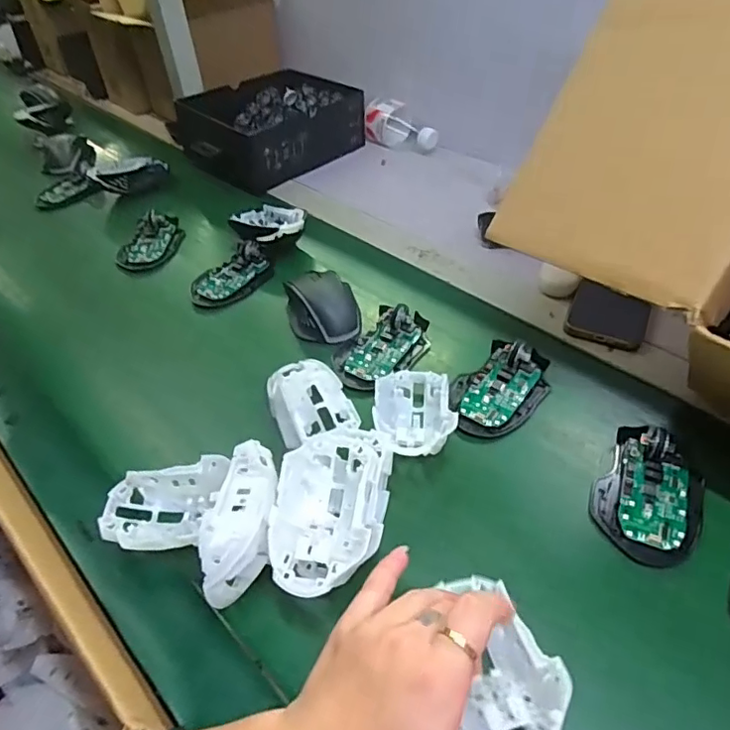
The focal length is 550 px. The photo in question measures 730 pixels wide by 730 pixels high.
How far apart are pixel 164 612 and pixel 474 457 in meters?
0.262

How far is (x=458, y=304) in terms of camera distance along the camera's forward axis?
61.1 cm

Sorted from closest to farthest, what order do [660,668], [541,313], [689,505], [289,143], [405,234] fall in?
1. [660,668]
2. [689,505]
3. [541,313]
4. [405,234]
5. [289,143]

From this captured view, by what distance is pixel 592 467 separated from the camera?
0.442 metres

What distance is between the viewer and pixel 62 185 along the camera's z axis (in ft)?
2.722

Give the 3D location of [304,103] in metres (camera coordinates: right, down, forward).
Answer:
(-0.094, -0.408, 0.866)

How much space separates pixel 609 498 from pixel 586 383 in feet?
0.424

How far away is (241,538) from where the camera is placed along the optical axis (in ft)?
1.171

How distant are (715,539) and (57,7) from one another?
4.757 ft

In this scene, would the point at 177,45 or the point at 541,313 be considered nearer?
the point at 541,313

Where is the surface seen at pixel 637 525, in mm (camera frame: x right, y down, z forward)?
(197, 116, 400)

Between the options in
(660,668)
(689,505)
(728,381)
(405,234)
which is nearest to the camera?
(660,668)

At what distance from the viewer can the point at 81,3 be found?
3.013ft

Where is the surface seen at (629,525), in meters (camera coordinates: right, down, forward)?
(0.192, 0.116, 0.402)

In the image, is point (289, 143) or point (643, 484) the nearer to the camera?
point (643, 484)

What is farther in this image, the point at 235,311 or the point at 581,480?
the point at 235,311

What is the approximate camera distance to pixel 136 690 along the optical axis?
0.338 metres

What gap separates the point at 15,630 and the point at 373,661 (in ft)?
1.378

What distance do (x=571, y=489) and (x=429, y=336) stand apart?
0.207m

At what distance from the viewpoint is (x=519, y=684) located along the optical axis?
328mm

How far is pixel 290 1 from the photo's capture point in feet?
3.181

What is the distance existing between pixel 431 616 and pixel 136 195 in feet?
2.418

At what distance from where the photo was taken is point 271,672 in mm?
357
